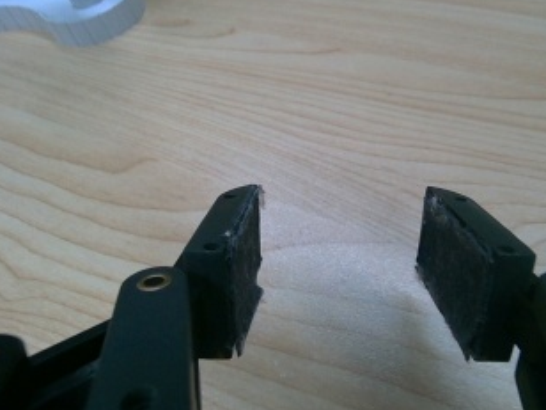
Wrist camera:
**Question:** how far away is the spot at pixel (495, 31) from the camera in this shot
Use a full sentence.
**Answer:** In camera coordinates, the spot at pixel (495, 31) has a depth of 7 inches.

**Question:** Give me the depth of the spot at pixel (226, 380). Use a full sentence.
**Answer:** The estimated depth of the spot at pixel (226, 380) from the camera is 5 inches.

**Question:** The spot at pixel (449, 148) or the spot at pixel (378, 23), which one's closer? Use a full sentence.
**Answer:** Of the spot at pixel (378, 23) and the spot at pixel (449, 148), nearest the camera position is the spot at pixel (449, 148).

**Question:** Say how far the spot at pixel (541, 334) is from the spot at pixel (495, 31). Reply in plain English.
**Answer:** Straight-line distance, the spot at pixel (541, 334) to the spot at pixel (495, 31): 7 inches.

